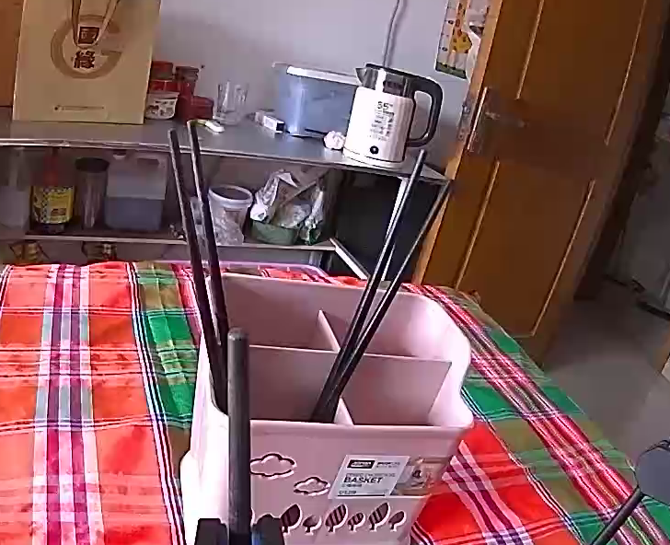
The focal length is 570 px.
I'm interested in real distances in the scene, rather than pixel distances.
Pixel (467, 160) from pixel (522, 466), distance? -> 4ft
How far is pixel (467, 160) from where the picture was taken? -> 5ft
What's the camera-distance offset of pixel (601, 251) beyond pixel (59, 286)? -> 9ft
